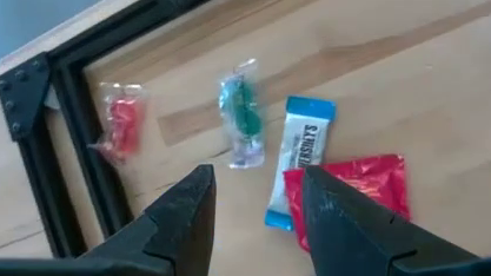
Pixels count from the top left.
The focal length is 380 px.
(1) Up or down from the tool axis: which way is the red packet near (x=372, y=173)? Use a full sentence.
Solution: To aim directly at the red packet near (x=372, y=173), the end effector must shift, in its own frame, down.
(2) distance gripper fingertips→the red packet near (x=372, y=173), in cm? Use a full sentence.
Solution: The red packet near (x=372, y=173) lies roughly 17.5 cm from the fingertips.
